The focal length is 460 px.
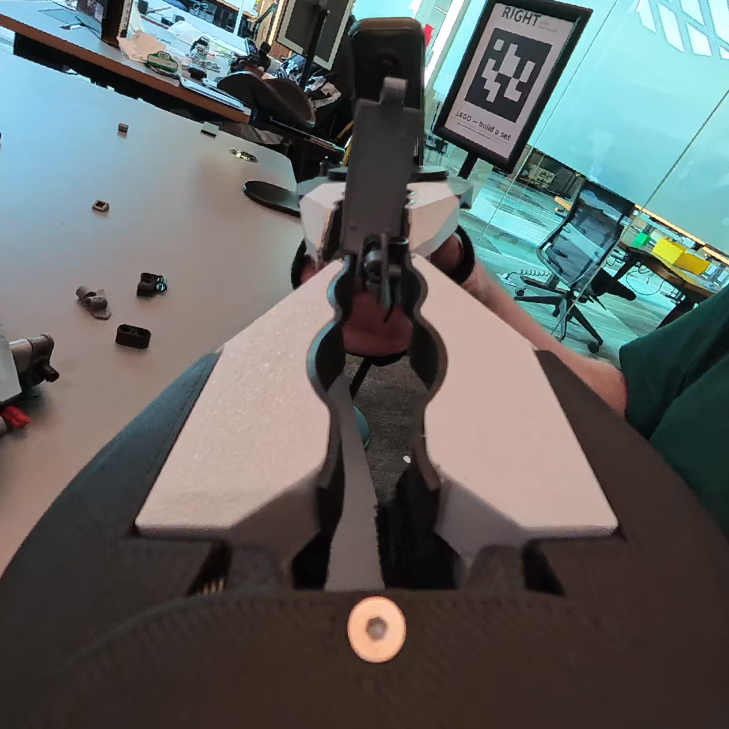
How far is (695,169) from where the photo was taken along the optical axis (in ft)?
7.763

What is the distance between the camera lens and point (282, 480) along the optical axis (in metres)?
0.072

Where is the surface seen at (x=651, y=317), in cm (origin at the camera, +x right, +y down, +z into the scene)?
(246.6, -43.1, 386.2)

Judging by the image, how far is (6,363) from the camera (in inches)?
6.54

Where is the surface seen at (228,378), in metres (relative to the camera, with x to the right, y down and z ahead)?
(-0.025, 0.002, 0.090)

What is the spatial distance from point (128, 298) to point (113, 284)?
0.016m

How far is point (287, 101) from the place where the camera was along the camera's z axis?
0.540 meters

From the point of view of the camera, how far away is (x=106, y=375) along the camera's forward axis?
0.729ft

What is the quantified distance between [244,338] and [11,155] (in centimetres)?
36.8

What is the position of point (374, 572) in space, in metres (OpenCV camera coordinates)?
(0.005, 0.082, 0.202)

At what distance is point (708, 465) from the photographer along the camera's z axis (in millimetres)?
274

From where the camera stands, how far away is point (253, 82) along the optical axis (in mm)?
499

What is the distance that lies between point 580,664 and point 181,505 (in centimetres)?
5.2

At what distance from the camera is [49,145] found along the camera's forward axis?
37.2cm

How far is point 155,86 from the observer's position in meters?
1.349

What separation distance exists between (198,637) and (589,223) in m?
3.165
